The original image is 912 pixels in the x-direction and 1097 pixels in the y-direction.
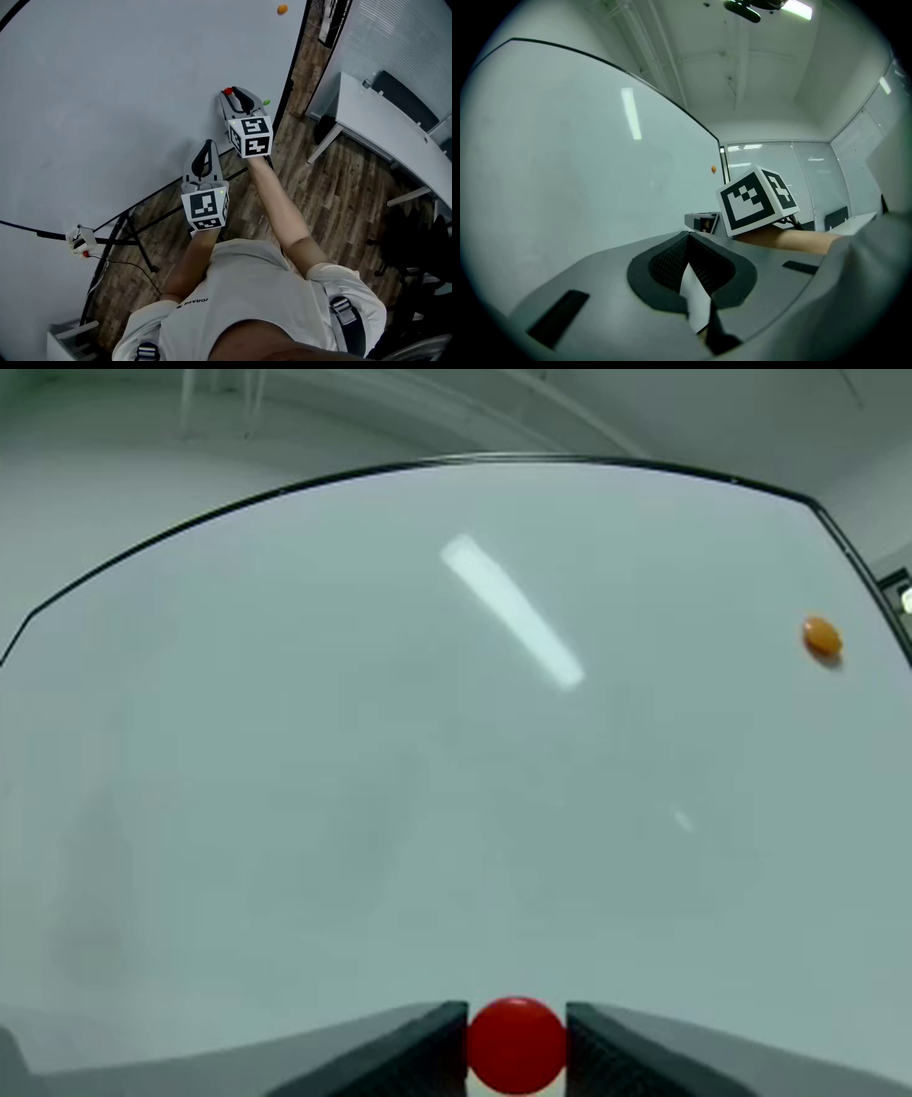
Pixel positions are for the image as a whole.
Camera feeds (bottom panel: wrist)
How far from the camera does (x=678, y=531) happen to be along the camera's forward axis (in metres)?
0.249

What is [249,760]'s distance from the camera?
19.5 cm

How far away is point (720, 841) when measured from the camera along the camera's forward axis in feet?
0.431

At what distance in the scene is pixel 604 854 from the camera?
0.455ft

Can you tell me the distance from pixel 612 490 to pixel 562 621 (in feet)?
0.593

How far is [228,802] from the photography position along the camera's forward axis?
18.4cm

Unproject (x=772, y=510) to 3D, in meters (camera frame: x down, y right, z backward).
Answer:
(-0.231, 0.283, -0.265)

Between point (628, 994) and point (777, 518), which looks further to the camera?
point (777, 518)

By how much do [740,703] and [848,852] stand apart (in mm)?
96

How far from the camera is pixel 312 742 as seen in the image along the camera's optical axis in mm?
192

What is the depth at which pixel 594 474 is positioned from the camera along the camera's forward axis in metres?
0.308

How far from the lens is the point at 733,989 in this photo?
99 mm

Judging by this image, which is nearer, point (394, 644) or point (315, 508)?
point (394, 644)

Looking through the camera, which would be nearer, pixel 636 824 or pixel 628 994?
pixel 628 994

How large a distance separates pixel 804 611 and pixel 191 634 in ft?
1.454

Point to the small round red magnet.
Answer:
(517, 1049)

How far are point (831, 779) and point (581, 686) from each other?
5.64 inches

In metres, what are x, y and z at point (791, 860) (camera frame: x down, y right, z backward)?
(0.052, 0.150, -0.120)
